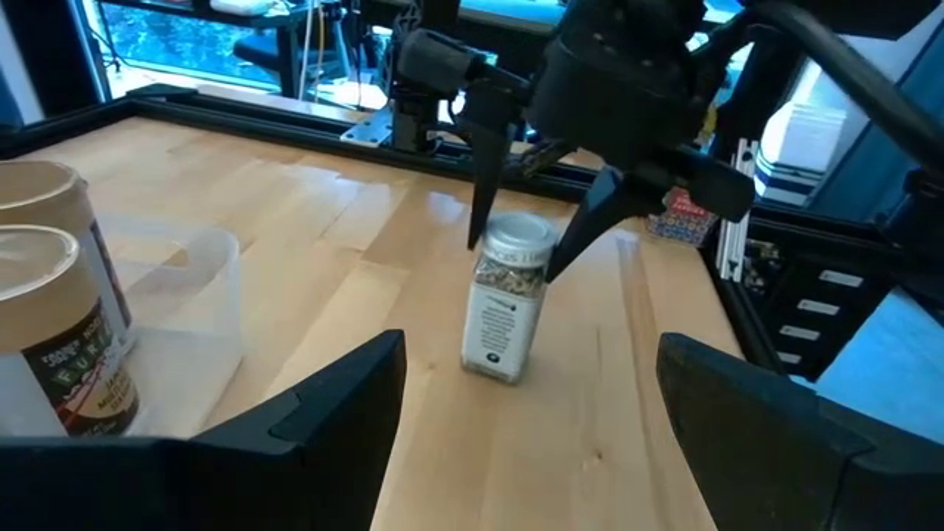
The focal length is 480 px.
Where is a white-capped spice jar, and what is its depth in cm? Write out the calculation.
Location: (506, 294)
Edges: (471, 286), (541, 303)
Size in the image = √((541 - 471)² + (303 - 286)²) = 72 px
Real size ≈ 4.2 cm
Depth = focal length · real size / size in the image = 480 · 4.2 / 72 = 28.0 cm
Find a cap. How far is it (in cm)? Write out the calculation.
Location: (519, 230)
Edges: (484, 239), (556, 239)
Size in the image = 556 - 484 = 72 px
Real size ≈ 4.0 cm
Depth = focal length · real size / size in the image = 480 · 4.0 / 72 = 26.7 cm
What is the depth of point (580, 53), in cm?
17.9
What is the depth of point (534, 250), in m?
0.260
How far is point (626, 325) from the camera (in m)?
0.397
